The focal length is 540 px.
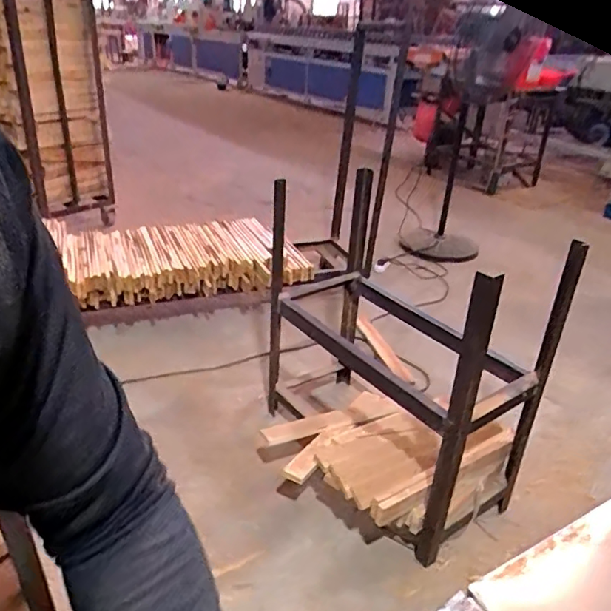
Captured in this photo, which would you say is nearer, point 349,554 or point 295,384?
point 349,554

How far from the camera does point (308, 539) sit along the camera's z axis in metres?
1.406

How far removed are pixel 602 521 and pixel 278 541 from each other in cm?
98.3

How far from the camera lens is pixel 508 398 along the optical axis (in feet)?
4.031

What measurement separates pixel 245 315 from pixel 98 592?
83.00 inches

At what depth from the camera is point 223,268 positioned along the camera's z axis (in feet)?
7.238

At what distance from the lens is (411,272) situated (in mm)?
2877

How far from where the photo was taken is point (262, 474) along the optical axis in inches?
62.02

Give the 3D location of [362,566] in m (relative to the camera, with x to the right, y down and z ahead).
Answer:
(0.143, 0.654, 1.343)

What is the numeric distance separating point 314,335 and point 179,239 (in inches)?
44.12

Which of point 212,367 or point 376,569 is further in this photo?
point 212,367

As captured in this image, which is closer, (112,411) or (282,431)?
(112,411)

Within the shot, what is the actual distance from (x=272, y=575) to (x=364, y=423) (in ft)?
1.591

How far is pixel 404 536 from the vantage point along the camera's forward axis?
134.5cm

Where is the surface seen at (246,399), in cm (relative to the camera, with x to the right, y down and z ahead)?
(-20.5, 32.6, 187.1)

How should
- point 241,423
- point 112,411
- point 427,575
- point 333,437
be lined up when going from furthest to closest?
point 241,423 > point 333,437 > point 427,575 > point 112,411

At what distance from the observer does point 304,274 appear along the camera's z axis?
90.17 inches

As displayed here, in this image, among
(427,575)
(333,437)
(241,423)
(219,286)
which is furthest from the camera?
(219,286)

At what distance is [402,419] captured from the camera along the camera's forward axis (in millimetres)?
1527

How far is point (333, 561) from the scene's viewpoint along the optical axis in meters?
1.360

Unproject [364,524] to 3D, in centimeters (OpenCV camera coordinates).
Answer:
(15.8, 58.6, 143.9)

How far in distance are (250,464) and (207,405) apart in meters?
0.342

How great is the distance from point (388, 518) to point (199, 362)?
1.120m
